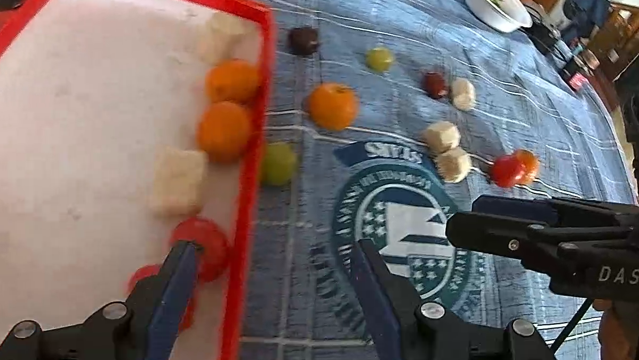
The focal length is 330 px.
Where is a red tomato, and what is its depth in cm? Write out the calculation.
Location: (196, 229)
Opposite edges: (183, 220), (223, 272)
Size in pixels = √((223 − 183)² + (272 − 220)²) = 66 px
Real size ≈ 3.1 cm
Depth = focal length × real size / size in pixels = 330 × 3.1 / 66 = 15.5 cm
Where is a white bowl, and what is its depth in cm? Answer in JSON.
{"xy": [507, 16], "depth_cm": 39.1}
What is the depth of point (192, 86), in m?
0.225
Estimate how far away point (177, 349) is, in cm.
13.5
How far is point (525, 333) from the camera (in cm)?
5.8
